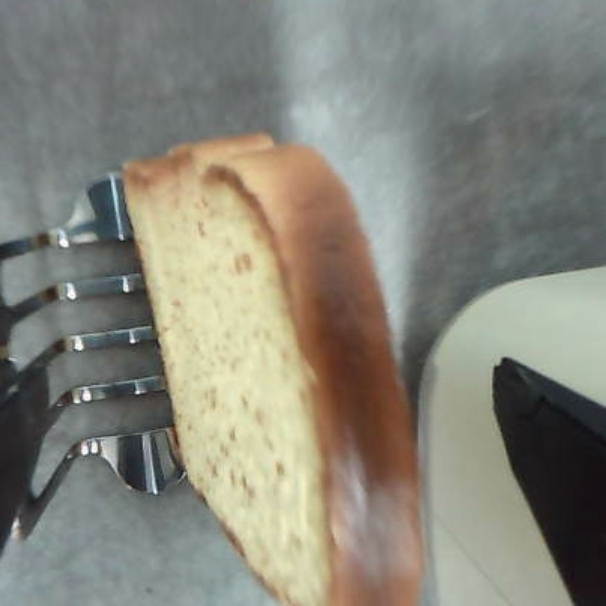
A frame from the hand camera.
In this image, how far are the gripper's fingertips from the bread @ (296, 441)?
approx 0.012 m

